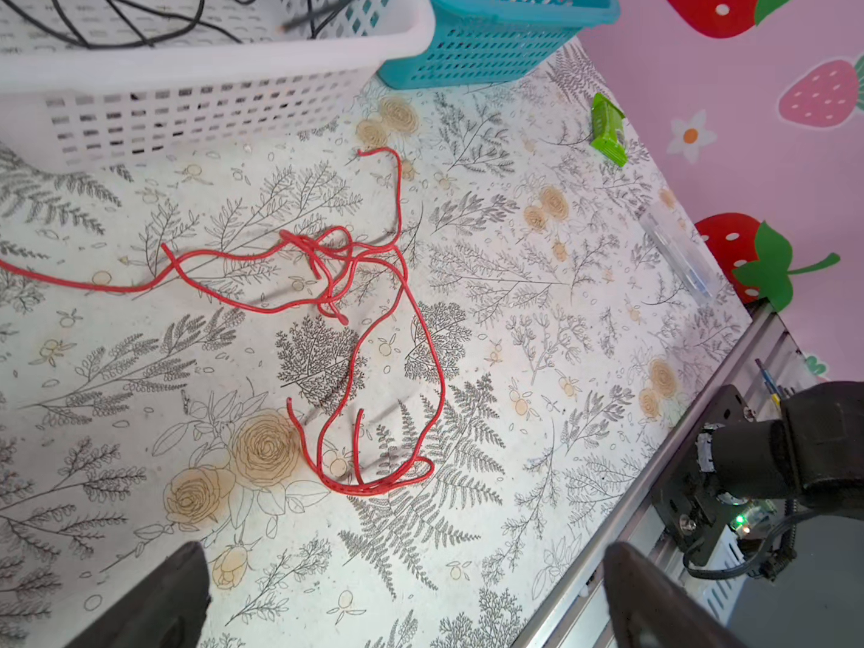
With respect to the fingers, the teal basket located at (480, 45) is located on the right.
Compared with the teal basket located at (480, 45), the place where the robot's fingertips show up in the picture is lower.
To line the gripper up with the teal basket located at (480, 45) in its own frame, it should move 0.058m to the right and 0.130m up.
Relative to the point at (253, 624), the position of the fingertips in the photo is higher.
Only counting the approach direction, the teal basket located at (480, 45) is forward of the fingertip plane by 0.341m.
